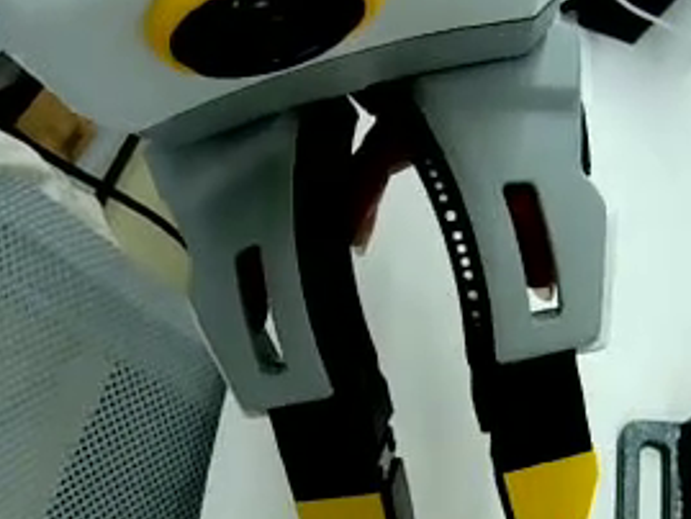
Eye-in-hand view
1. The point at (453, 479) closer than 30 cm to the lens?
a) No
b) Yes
b
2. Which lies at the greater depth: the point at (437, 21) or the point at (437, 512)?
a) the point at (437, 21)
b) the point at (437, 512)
b
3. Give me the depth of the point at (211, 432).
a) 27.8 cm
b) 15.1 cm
a
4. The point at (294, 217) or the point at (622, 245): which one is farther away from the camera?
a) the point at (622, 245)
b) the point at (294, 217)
a
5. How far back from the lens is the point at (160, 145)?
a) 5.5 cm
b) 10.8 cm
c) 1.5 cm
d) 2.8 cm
b
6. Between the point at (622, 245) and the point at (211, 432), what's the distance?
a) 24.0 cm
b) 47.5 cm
a
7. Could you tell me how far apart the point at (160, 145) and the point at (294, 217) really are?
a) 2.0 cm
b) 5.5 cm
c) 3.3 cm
c
